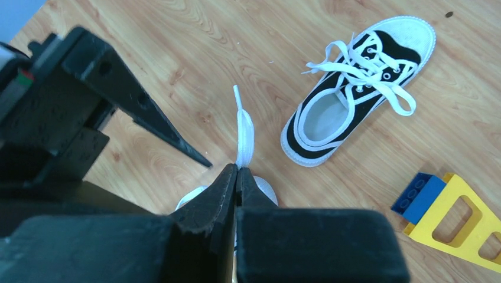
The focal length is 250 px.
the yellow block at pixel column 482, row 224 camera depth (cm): 30.1
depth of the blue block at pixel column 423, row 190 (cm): 30.9
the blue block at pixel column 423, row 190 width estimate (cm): 3.5
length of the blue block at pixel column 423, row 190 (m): 0.063
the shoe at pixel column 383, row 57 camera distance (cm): 31.5
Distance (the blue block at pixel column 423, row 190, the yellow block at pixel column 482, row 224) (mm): 77
